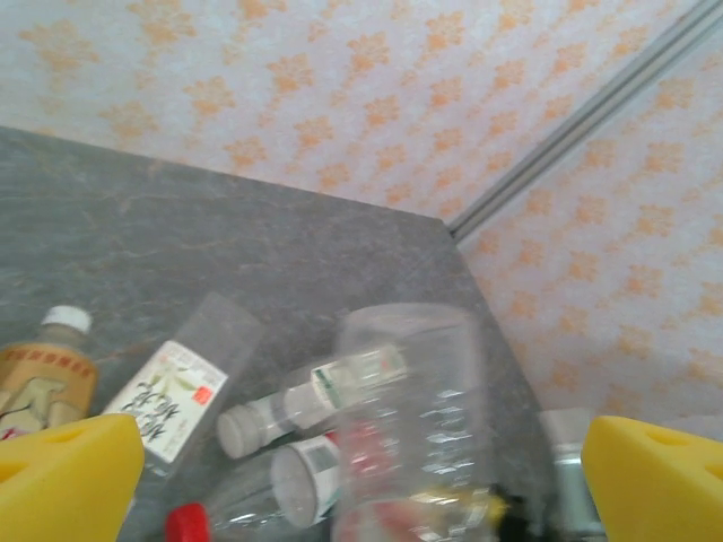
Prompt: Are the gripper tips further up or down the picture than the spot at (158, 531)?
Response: up

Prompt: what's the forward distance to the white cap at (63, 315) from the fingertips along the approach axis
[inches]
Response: 8.1 inches

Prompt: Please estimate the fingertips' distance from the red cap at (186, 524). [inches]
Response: 10.5 inches

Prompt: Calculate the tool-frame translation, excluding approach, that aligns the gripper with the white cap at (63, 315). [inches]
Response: left 8.7 inches, down 3.9 inches

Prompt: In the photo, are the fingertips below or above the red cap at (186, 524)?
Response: above

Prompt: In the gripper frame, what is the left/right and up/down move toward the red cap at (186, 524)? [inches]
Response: left 4.6 inches, down 8.2 inches

